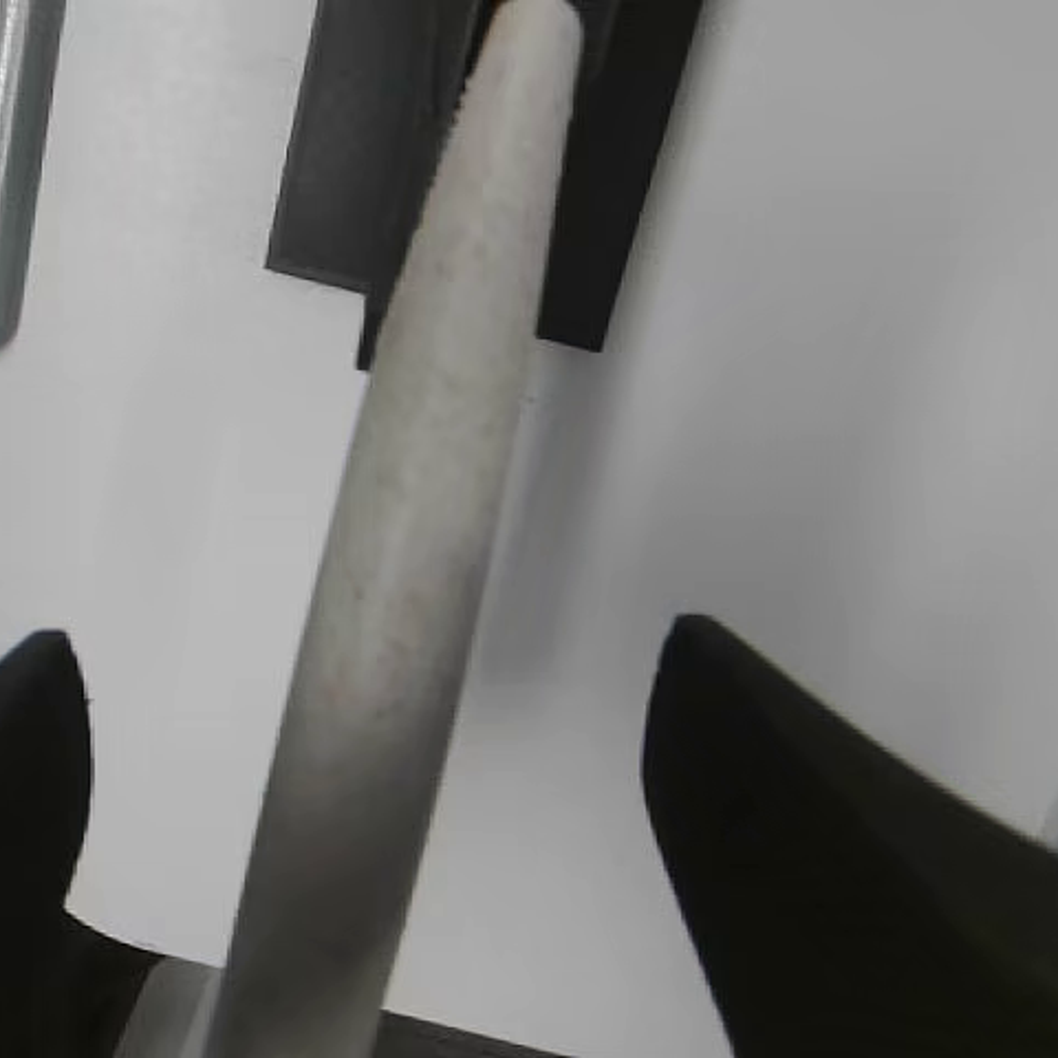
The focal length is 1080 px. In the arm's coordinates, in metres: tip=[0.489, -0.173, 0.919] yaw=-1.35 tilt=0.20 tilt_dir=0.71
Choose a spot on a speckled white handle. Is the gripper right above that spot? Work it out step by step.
Speckled white handle: at (422, 532)
Going straight down, the gripper lands at: (370, 714)
Offset right in the image ≈ 0.006 m
Offset up in the image ≈ 0.024 m
Image right, in the arm's axes = (cos(yaw), sin(yaw)) = (cos(-1.35), sin(-1.35)) = (0.219, -0.976)
Image up, in the arm's axes = (-sin(yaw), cos(yaw)) = (0.976, 0.219)
Move = offset right × image right + offset up × image up = 0.006 × (0.219, -0.976) + 0.024 × (0.976, 0.219) = (0.025, -0.001) m
Goal = tip + move = (0.489, -0.173) + (0.025, -0.001) = (0.514, -0.174) m
Distance to move = √(0.025² + (-0.001)²) = 0.025 m
Lined up (within 0.02 m)? 0.025 ≥ 0.02, so no
